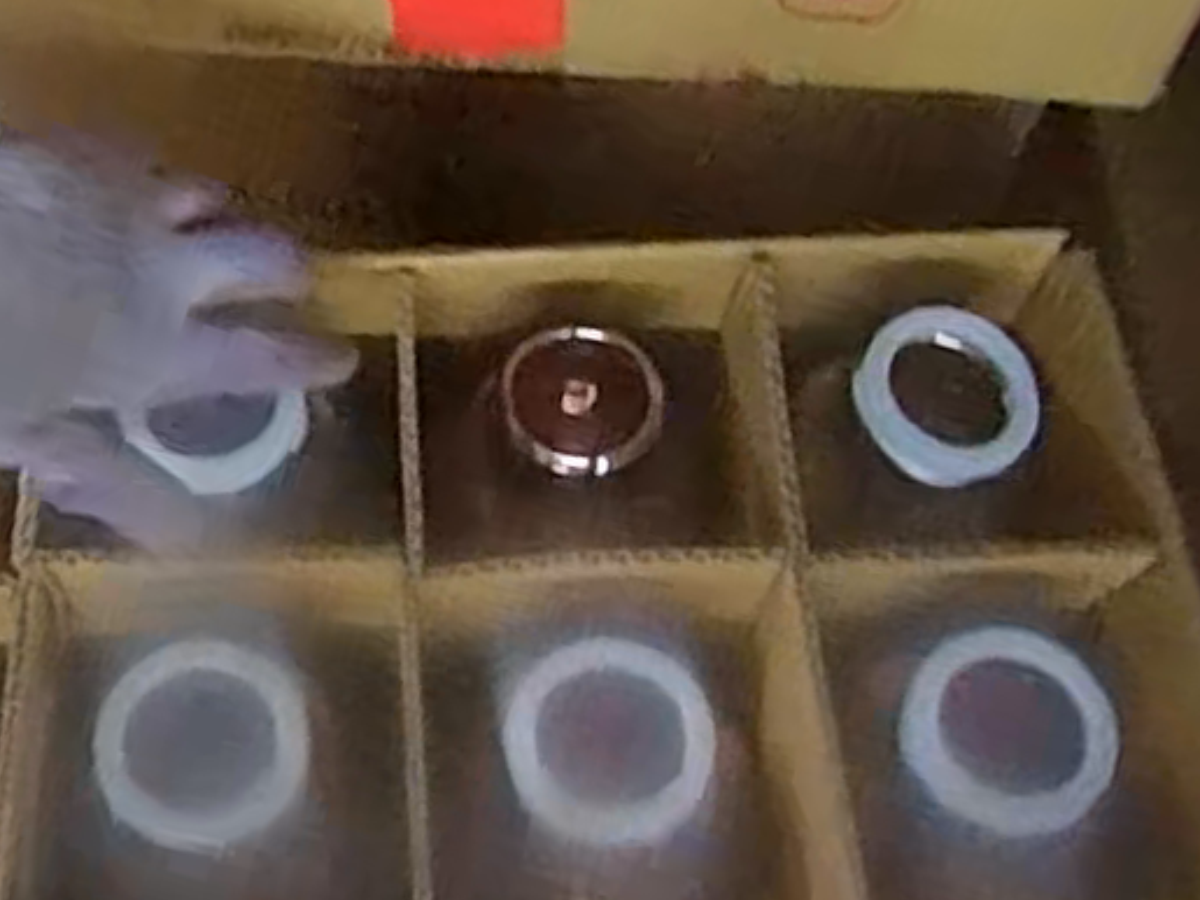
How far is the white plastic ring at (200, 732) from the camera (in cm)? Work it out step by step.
Endpoints: (91, 745), (311, 745)
Actual span ≈ 6.2 cm
Apparent span = 311 − 91 = 220 px
Focal length ≈ 1480 px
Distance = focal length × actual span ÷ apparent span = 1480 × 6.2 ÷ 220 = 41.7 cm
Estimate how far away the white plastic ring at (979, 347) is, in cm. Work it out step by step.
Endpoints: (849, 394), (1041, 394)
Actual span ≈ 6.0 cm
Apparent span = 1041 − 849 = 192 px
Distance = focal length × actual span ÷ apparent span = 1480 × 6.0 ÷ 192 = 46.2 cm
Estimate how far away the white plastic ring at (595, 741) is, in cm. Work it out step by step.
Endpoints: (499, 739), (717, 739)
Actual span ≈ 6.2 cm
Apparent span = 717 − 499 = 218 px
Distance = focal length × actual span ÷ apparent span = 1480 × 6.2 ÷ 218 = 42.1 cm
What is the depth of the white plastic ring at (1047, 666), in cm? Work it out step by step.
Endpoints: (896, 732), (1120, 733)
Actual span ≈ 6.3 cm
Apparent span = √((1120 − 896)² + (733 − 732)²) = 224 px
Distance = focal length × actual span ÷ apparent span = 1480 × 6.3 ÷ 224 = 41.6 cm
